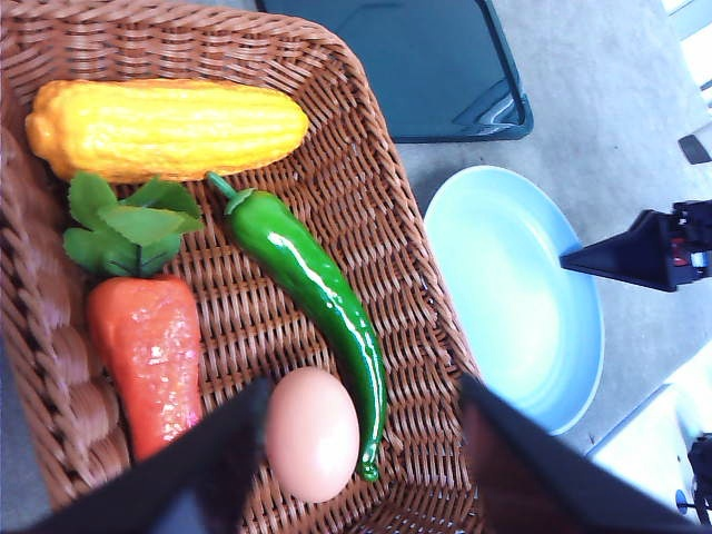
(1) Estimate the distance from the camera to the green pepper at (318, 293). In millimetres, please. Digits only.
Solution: 260
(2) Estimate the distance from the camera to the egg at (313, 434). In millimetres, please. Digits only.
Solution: 228
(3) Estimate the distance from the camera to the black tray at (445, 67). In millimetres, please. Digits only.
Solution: 437
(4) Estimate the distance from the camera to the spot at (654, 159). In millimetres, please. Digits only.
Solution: 653
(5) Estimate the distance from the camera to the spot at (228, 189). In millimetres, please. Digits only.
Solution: 247
